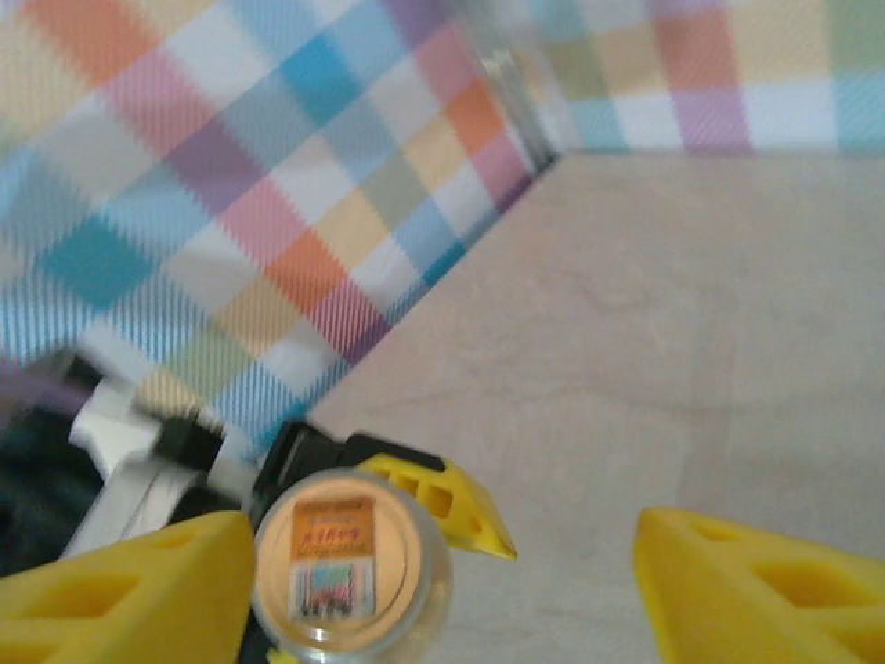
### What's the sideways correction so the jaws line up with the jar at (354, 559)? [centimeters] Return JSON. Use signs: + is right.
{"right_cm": -1.9}

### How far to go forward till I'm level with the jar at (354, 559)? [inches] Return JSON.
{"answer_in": 0.6}

